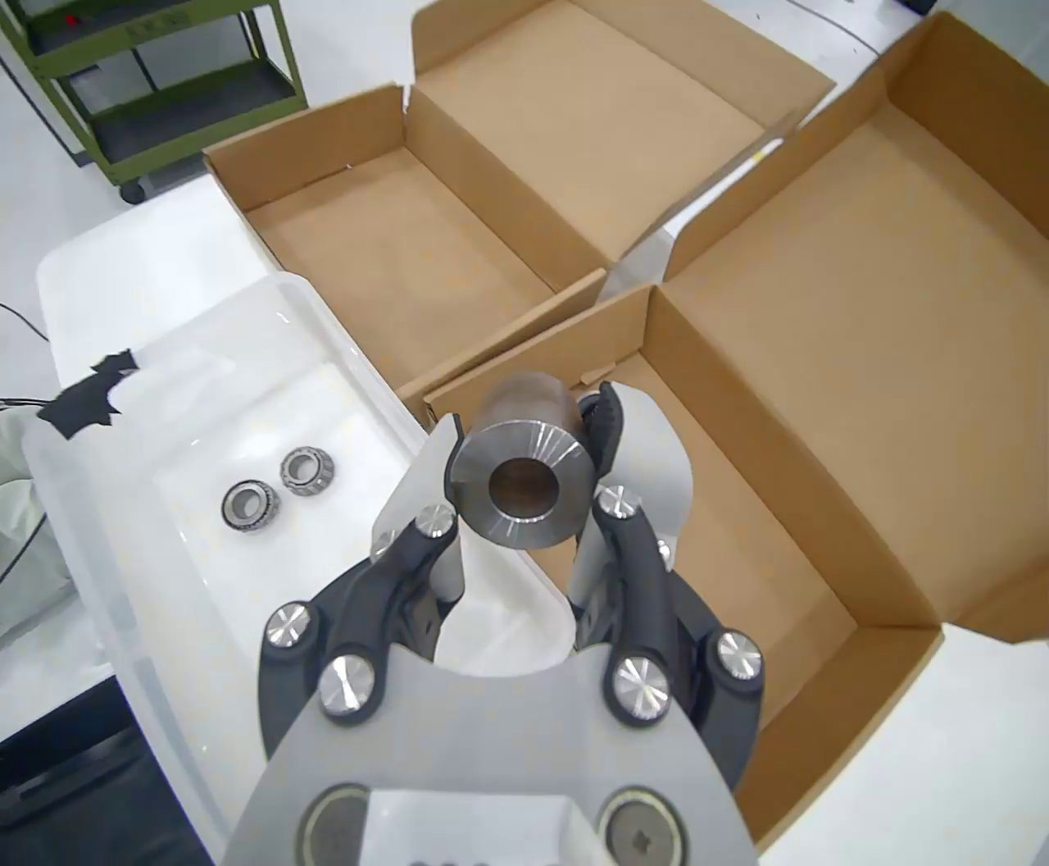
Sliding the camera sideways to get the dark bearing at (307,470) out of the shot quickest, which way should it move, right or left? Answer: Right
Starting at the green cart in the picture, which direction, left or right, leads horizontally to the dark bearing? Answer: Right
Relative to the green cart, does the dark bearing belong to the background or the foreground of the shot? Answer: The foreground
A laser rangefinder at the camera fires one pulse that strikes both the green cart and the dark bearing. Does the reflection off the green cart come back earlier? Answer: No
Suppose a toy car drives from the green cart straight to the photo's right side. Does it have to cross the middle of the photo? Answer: Yes
